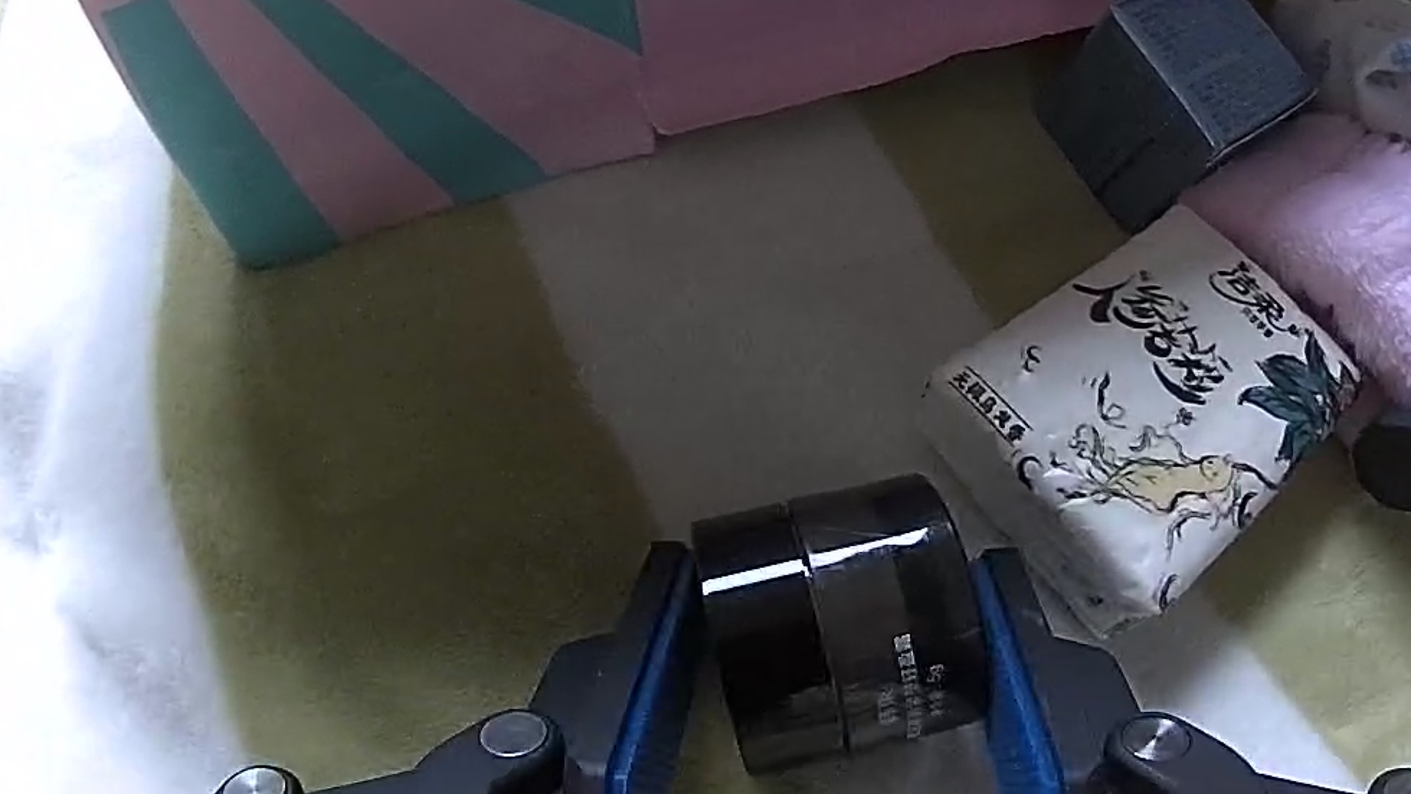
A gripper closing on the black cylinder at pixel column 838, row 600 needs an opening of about 32 millimetres.
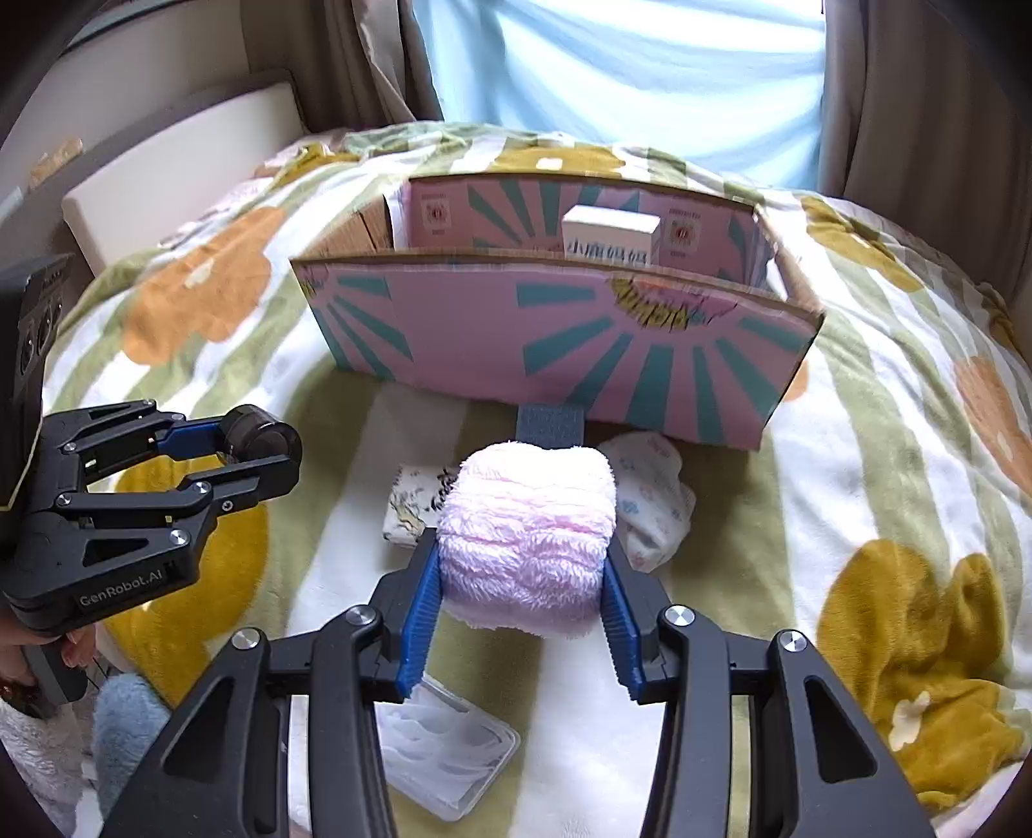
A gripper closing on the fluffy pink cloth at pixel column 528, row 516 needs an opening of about 48 millimetres.
